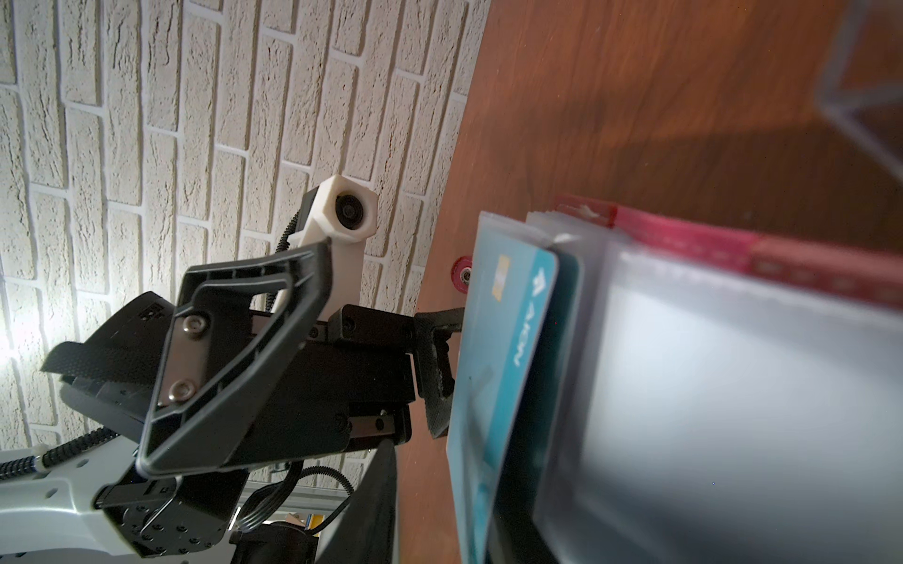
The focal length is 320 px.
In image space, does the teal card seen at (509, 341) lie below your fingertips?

No.

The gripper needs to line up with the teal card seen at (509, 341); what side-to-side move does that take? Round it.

Right: 2 centimetres.

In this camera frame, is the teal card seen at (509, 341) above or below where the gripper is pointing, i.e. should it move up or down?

Up.

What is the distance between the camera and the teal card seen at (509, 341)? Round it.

7 centimetres.

